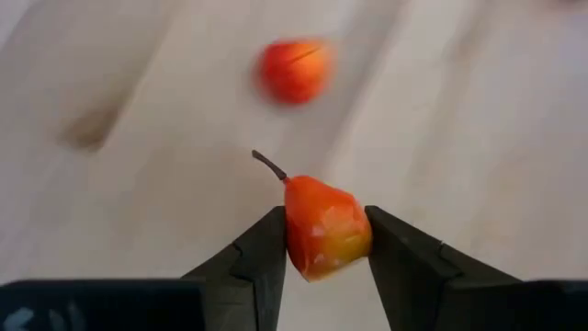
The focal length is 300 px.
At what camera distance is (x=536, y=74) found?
0.598 ft

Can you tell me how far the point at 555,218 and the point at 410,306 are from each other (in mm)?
180

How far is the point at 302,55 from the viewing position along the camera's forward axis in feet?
0.394

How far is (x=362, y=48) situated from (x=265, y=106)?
59 millimetres

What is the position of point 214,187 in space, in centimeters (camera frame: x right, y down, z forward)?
(-3.6, 0.9, 13.3)

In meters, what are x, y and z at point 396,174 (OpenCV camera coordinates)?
(0.054, 0.004, 0.157)

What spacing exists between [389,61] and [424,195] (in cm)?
7.4

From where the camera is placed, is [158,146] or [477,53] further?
[477,53]

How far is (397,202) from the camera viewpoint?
6.19 inches

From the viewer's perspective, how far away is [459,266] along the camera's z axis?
6.2 cm

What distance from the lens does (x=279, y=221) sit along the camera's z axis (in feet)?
0.300

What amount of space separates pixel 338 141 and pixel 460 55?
9.0 centimetres

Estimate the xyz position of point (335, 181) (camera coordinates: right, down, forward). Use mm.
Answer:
(20, 7, 148)

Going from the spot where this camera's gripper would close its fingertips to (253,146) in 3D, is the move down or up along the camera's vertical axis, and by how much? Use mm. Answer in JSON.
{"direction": "up", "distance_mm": 28}

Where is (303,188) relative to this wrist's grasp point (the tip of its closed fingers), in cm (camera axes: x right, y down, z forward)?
(-0.8, -1.1, -1.1)

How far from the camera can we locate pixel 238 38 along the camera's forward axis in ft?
0.443

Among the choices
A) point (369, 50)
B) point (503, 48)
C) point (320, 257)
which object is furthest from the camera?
point (503, 48)

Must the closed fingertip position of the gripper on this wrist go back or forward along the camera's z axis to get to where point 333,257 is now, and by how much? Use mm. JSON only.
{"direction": "back", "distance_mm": 23}

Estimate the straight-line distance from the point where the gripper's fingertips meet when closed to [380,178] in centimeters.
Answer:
5.8

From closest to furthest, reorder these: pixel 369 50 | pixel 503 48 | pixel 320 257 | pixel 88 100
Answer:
pixel 320 257 < pixel 88 100 < pixel 369 50 < pixel 503 48

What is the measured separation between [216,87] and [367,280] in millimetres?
121

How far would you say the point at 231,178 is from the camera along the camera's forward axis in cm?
13.5

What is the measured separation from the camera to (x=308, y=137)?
0.144 meters

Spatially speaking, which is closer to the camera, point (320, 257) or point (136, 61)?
point (320, 257)

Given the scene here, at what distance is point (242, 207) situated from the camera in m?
0.136

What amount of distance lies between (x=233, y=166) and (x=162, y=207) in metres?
0.035

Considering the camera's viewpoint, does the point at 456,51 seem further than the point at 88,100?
Yes
